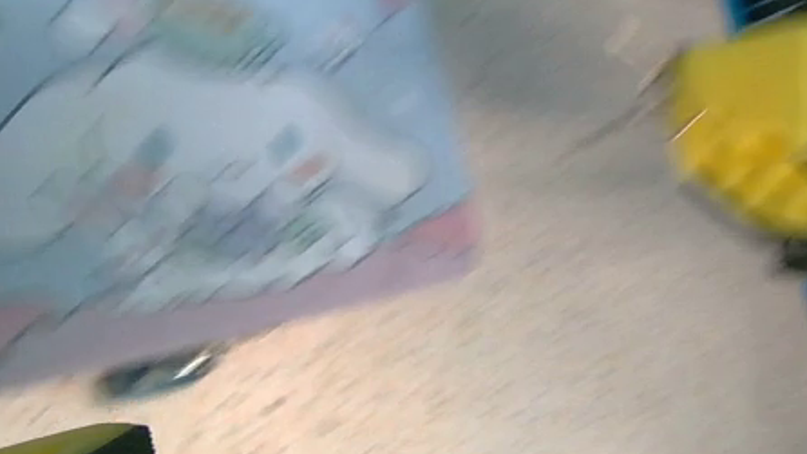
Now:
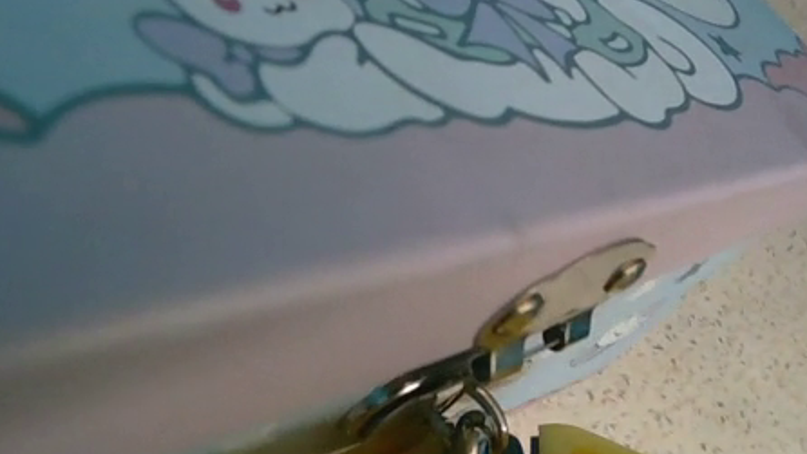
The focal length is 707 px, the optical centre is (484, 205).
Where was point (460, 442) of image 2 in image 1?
on the gripper
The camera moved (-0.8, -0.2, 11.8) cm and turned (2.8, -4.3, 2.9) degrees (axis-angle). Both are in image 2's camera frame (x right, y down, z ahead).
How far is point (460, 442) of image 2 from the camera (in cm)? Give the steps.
Match in image 1: it moves with the camera, so can't triangulate
Depth by eye ≈ 7.7 cm
